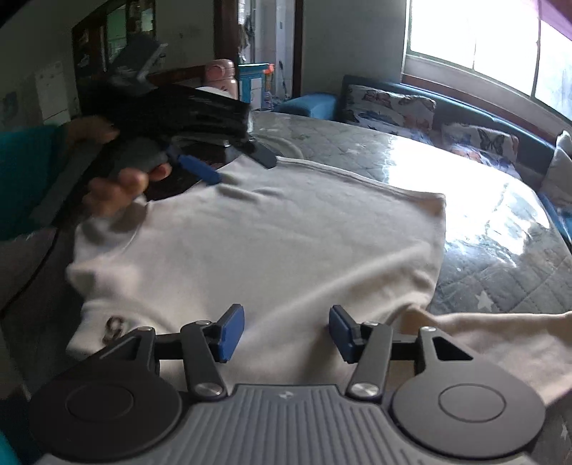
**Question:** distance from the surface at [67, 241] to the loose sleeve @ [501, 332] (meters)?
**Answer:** about 0.431 meters

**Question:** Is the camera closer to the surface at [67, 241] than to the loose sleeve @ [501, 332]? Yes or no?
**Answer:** no

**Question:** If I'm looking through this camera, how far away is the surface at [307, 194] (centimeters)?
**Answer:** about 29.5 centimeters

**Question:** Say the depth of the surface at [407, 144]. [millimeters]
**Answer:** about 477 millimeters

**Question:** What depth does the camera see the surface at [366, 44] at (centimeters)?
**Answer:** about 142.9 centimeters

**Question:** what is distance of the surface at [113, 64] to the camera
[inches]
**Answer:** about 5.8 inches

